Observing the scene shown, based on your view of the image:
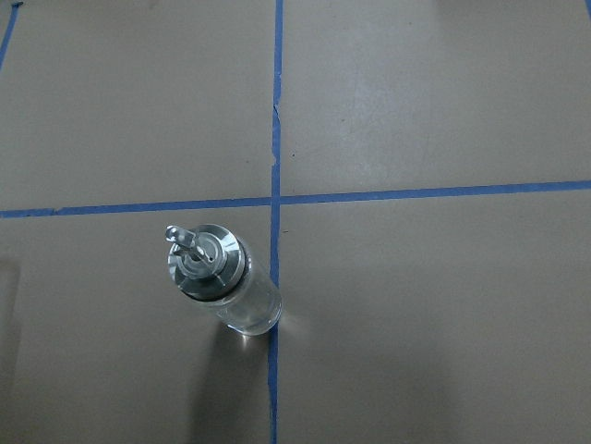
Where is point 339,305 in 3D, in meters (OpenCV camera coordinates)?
(0.044, 0.087, 0.437)

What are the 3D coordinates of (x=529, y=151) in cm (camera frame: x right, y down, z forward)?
(26.2, -7.8, 47.9)

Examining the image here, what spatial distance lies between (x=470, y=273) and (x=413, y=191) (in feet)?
0.34

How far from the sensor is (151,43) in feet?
1.93

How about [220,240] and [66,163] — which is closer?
[220,240]

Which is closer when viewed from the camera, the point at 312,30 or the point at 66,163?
the point at 66,163

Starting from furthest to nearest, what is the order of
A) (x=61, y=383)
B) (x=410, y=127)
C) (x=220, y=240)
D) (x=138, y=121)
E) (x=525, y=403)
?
(x=138, y=121) > (x=410, y=127) > (x=61, y=383) > (x=525, y=403) > (x=220, y=240)

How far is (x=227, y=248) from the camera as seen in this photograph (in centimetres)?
29.2

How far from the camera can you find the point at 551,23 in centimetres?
53.9

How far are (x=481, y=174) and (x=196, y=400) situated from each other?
0.38 m

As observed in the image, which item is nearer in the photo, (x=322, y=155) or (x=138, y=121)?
(x=322, y=155)

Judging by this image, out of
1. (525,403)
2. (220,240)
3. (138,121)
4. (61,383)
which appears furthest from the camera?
(138,121)

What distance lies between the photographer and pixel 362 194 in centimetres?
47.9

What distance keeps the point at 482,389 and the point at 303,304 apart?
186 millimetres

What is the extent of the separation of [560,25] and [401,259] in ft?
1.23

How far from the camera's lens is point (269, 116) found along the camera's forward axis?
20.81 inches

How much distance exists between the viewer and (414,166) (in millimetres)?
485

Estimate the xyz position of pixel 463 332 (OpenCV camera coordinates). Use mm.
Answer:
(163, 109, 417)

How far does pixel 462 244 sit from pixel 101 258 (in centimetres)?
39.5

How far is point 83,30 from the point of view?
608 mm

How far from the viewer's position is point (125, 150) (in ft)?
1.74

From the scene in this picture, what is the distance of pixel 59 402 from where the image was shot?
42.8 centimetres

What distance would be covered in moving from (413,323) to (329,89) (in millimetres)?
298
